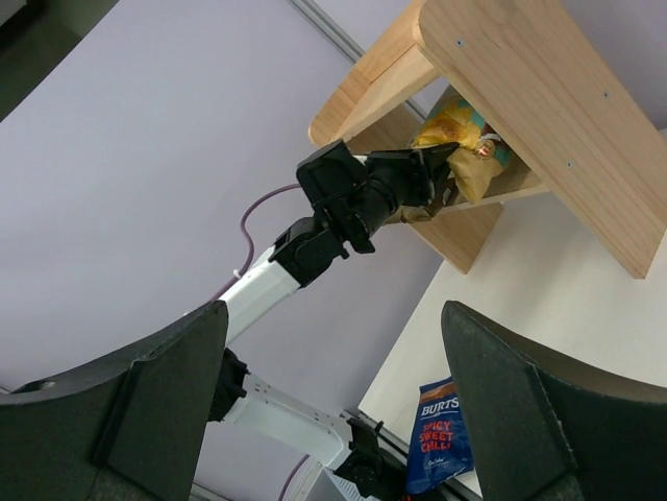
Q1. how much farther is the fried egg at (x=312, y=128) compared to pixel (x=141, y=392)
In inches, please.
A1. Fried egg not found.

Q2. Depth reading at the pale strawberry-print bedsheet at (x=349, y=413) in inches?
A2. Can't see any pale strawberry-print bedsheet.

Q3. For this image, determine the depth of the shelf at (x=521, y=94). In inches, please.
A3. Roughly 19 in.

